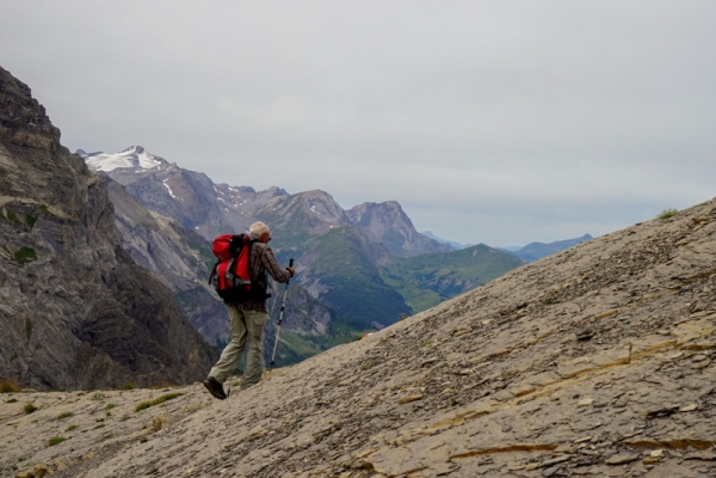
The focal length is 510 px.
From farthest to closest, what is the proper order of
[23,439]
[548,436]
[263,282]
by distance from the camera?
[23,439] → [263,282] → [548,436]

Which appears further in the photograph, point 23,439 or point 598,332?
point 23,439

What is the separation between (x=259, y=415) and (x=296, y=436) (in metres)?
2.93

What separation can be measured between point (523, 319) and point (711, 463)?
6.59 m

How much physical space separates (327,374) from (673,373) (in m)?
9.48

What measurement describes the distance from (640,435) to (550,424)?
1.10 meters

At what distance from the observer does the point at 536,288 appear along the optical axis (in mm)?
14062

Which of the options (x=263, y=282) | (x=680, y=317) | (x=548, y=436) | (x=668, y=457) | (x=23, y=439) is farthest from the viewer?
(x=23, y=439)

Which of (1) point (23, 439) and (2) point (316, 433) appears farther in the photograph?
(1) point (23, 439)

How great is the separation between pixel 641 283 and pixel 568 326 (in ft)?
6.78

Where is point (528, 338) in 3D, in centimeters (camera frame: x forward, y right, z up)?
(1027, 343, -201)

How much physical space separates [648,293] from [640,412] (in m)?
4.53

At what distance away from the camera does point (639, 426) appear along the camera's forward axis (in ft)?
19.9

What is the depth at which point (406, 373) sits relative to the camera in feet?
36.8

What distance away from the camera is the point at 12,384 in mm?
37344

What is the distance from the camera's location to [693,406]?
19.7 ft

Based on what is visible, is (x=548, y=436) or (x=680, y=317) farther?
(x=680, y=317)

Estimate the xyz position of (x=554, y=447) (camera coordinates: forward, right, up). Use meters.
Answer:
(6.26, 2.41, -2.56)

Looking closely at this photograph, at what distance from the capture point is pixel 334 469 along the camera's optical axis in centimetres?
789

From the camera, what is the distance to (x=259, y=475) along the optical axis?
8.91m

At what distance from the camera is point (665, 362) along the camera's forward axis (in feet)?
23.3

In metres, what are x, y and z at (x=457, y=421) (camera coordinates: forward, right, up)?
(7.85, 1.54, -2.81)

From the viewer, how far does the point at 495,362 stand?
970cm
